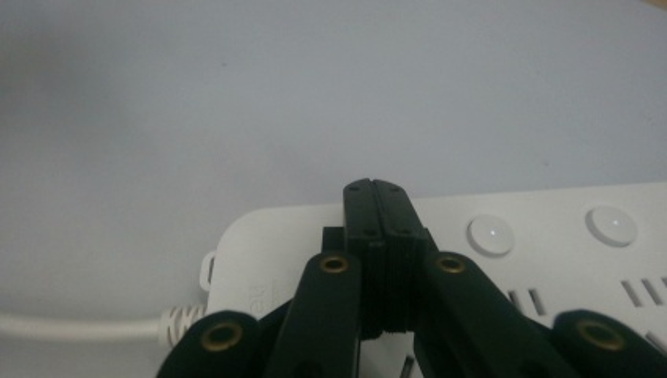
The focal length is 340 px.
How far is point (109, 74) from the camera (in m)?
0.20
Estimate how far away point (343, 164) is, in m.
0.17
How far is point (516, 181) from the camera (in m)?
0.17
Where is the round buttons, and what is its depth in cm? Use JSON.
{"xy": [490, 235], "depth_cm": 11.5}
